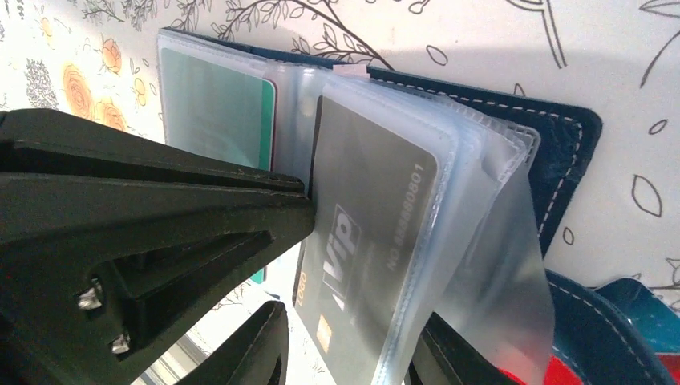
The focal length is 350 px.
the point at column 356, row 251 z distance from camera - 4 inches.
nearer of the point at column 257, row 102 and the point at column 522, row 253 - The point at column 522, row 253.
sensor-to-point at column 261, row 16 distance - 5 inches.
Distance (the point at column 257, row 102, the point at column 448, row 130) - 3 inches.
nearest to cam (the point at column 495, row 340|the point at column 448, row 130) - The point at column 448, row 130.
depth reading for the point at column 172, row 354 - 10 inches.
